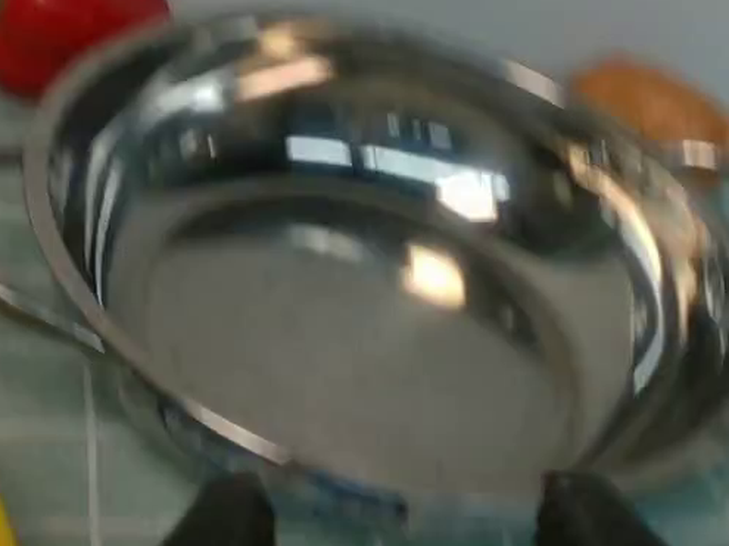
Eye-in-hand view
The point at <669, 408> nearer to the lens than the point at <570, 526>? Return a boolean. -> False
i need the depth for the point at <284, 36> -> Around 486 millimetres
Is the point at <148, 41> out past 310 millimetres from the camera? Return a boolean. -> True
